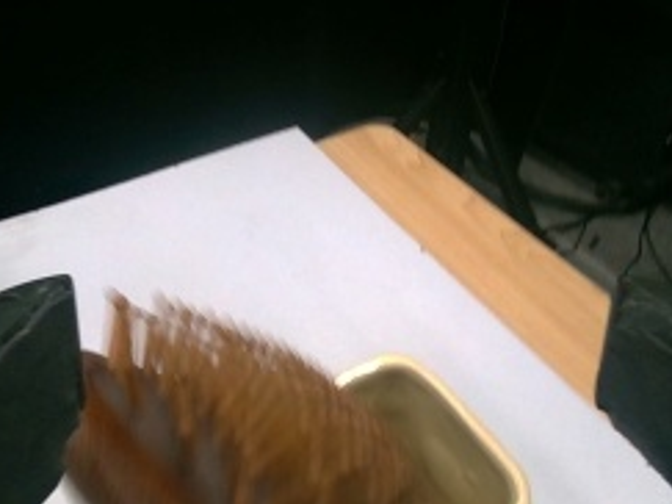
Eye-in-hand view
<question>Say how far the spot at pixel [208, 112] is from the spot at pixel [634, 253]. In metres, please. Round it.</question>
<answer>1.1</answer>
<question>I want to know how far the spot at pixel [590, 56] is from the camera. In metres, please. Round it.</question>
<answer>1.5</answer>
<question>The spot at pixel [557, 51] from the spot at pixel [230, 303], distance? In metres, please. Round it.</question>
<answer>1.3</answer>
